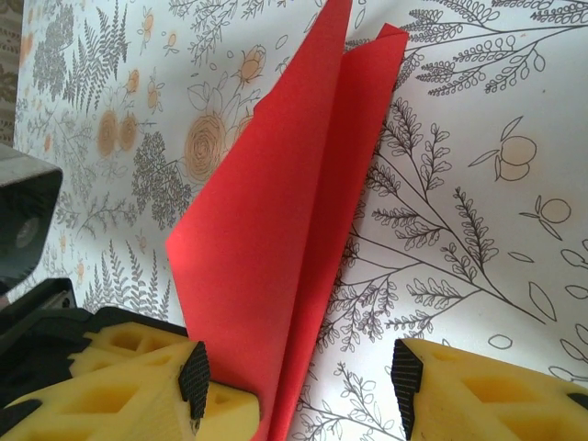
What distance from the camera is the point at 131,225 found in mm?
269

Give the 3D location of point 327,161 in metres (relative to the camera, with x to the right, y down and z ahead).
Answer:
(0.012, -0.023, 0.139)

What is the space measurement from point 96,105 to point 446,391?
1.184ft

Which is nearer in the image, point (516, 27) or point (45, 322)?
point (516, 27)

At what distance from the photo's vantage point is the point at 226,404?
120 millimetres

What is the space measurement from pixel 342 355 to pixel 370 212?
0.06 metres

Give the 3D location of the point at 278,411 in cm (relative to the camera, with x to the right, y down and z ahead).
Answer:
(-0.7, 7.9, 14.7)

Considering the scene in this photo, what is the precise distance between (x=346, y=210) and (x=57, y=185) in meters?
0.10

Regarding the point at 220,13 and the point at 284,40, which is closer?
the point at 284,40

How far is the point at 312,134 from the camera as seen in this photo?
0.334 feet

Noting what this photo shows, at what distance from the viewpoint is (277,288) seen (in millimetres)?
114

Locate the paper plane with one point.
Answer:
[277,249]

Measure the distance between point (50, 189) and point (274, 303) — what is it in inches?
3.25

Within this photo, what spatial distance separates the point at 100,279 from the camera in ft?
1.00

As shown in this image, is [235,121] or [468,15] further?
[235,121]

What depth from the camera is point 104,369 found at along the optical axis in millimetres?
74

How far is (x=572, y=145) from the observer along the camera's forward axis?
0.10m

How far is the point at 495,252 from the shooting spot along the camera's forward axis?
0.11 m
